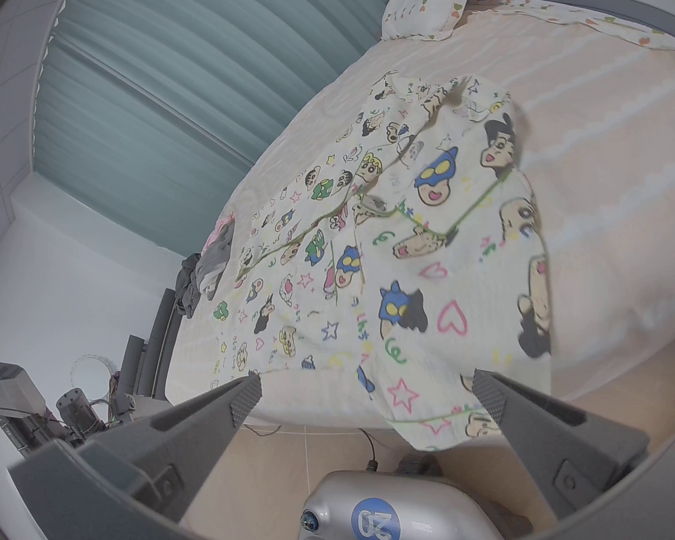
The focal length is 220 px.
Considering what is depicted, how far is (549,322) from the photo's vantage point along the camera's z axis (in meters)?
0.099

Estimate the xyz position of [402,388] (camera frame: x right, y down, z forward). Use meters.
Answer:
(0.050, 0.094, 0.159)

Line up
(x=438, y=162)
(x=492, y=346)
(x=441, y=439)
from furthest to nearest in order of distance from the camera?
(x=438, y=162) → (x=441, y=439) → (x=492, y=346)

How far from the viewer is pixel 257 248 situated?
50.2 cm

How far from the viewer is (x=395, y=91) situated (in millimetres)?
325

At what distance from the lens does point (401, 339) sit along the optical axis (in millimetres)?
168

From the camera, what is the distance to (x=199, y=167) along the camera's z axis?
1.666 metres

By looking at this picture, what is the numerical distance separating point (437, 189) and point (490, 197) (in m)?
0.046

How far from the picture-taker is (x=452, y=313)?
0.432 ft

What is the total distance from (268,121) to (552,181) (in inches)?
71.98

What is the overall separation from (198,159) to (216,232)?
3.830ft

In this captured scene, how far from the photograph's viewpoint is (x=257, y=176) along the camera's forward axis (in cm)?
109.1

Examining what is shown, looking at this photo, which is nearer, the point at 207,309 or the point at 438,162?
the point at 438,162

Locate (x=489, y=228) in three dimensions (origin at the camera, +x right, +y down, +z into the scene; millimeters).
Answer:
(107, -29, 135)

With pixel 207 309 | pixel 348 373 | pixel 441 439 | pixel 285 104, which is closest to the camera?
pixel 441 439

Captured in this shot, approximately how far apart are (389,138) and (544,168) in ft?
0.702

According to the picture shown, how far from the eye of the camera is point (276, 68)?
3.809ft

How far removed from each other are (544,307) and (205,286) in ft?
2.732

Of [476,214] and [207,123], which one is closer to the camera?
[476,214]

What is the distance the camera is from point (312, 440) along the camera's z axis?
2.274ft

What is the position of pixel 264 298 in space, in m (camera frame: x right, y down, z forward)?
(-0.126, 0.048, 0.380)

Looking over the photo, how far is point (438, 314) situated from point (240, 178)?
207.9cm

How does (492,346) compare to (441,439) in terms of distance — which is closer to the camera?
(492,346)
